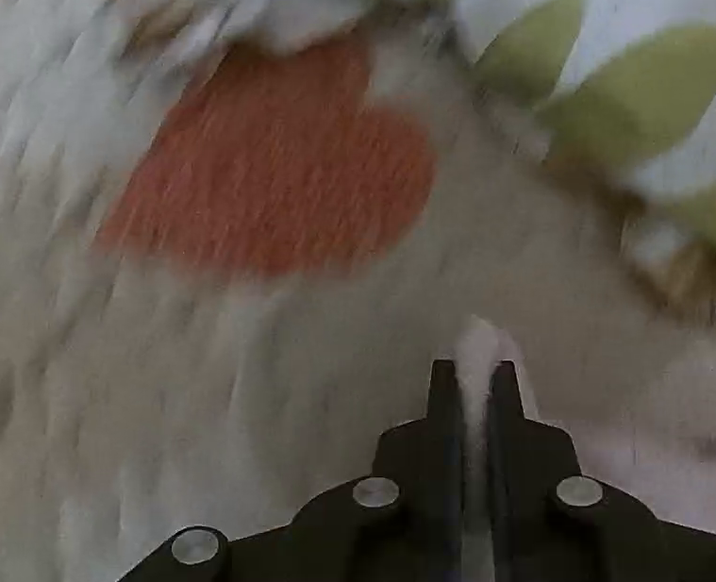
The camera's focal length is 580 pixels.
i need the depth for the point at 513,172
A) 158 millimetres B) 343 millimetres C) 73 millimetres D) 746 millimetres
A) 158 millimetres
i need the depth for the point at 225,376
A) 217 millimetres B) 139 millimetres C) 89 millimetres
B) 139 millimetres
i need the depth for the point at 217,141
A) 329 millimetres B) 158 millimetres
B) 158 millimetres
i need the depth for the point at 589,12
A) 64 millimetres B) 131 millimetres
B) 131 millimetres
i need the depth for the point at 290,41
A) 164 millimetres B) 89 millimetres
A) 164 millimetres
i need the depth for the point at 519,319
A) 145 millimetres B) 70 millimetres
A) 145 millimetres
